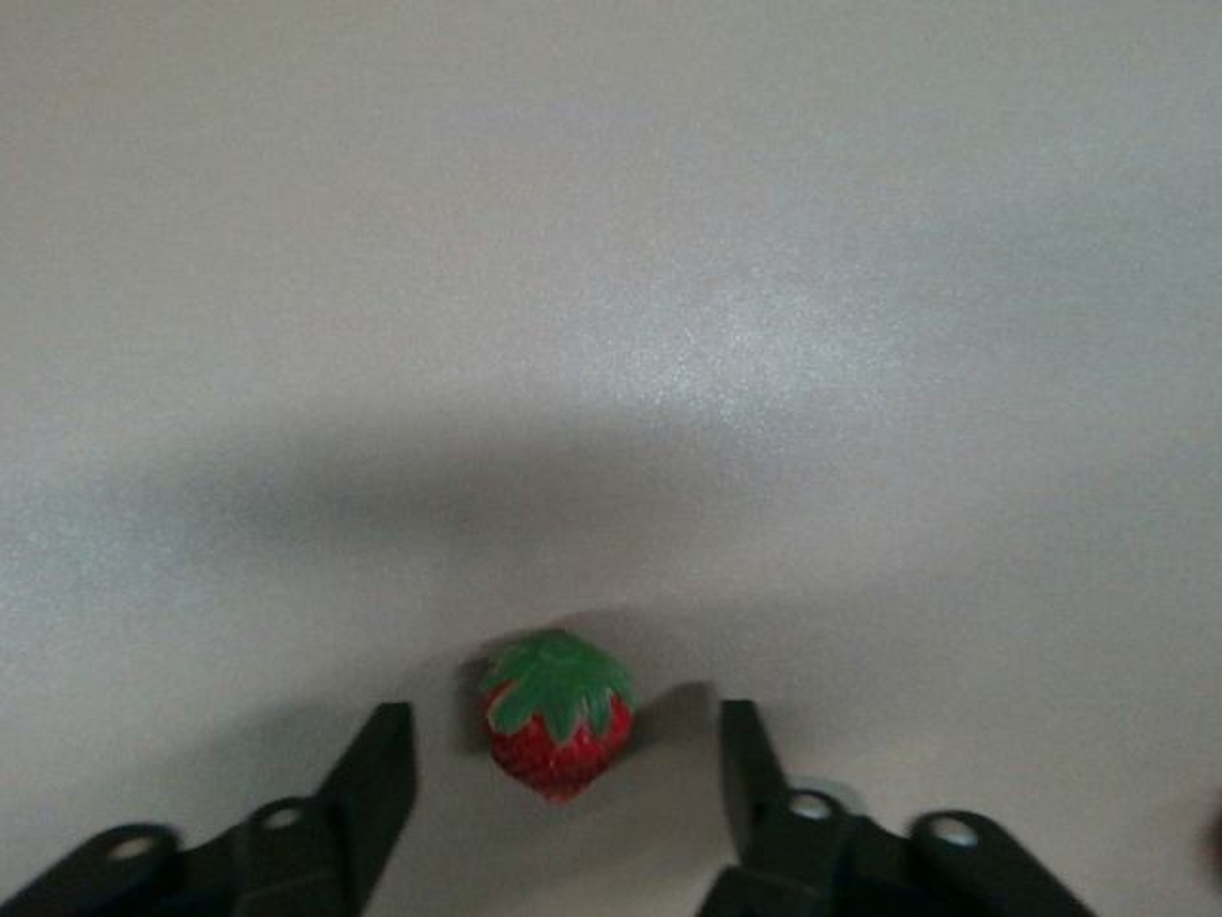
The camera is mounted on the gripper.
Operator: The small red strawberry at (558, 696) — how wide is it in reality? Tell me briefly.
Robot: The span of the small red strawberry at (558, 696) from edge to edge is 3.1 centimeters.
